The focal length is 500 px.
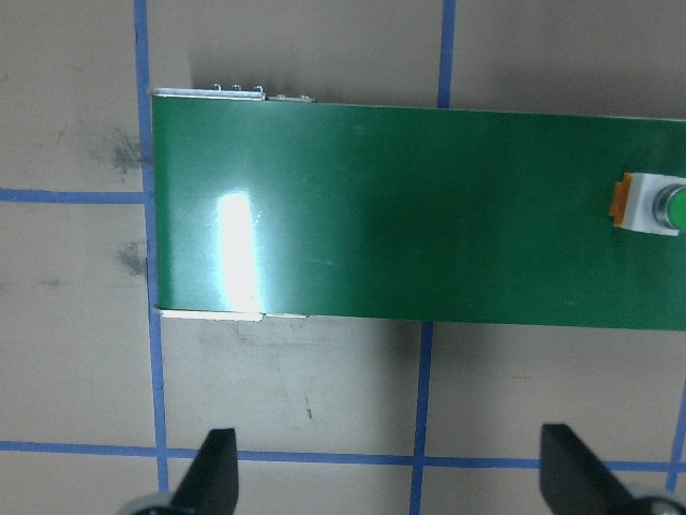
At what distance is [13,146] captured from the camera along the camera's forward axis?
0.407m

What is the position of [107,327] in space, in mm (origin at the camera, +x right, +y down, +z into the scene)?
(-213, 65, 437)

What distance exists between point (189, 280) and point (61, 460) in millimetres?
253

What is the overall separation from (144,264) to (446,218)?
0.847ft

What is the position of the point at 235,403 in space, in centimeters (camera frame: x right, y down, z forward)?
(-10.4, 13.6, 45.1)

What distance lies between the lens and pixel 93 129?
0.404 metres

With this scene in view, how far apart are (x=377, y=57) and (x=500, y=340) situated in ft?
0.856

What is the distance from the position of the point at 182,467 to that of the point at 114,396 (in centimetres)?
9.2

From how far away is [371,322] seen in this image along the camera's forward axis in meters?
0.435

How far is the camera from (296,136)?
34.2cm

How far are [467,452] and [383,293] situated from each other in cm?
20.1

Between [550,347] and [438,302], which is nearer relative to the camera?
[438,302]

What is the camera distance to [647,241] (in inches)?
14.03

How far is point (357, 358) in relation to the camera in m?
0.442

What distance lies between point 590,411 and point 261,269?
325 millimetres

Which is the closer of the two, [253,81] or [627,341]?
[253,81]

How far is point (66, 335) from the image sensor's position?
43.9 cm

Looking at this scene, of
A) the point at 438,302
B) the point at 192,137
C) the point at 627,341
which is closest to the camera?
the point at 192,137

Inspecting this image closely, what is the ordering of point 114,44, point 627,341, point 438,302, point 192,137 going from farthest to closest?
point 627,341, point 114,44, point 438,302, point 192,137

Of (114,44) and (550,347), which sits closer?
(114,44)

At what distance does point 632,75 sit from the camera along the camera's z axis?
1.293 feet

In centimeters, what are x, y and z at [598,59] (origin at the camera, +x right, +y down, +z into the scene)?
(19.8, -15.5, 39.2)

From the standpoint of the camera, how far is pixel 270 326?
17.17 inches
